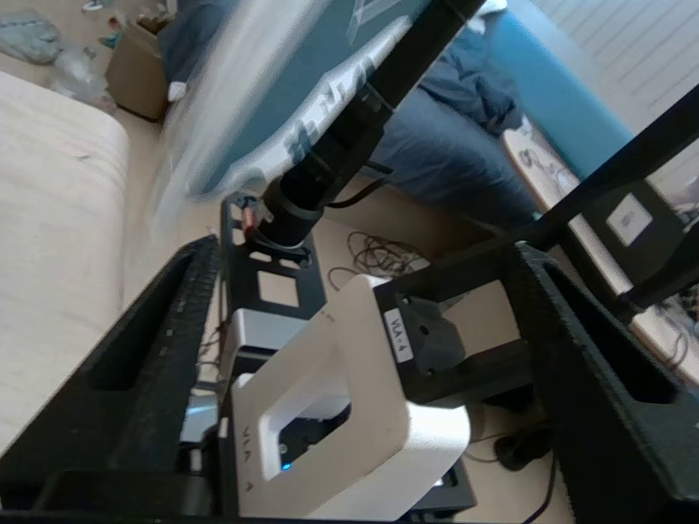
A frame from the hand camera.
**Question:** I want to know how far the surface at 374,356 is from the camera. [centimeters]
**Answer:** Roughly 33.4 centimeters.

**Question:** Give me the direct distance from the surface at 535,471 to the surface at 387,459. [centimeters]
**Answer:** I get 182.6 centimeters.

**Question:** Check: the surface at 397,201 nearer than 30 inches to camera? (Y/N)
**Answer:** N

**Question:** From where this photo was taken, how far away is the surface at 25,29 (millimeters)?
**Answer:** Roughly 1505 millimeters from the viewpoint.

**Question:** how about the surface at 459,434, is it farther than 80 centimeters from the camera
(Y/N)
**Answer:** N

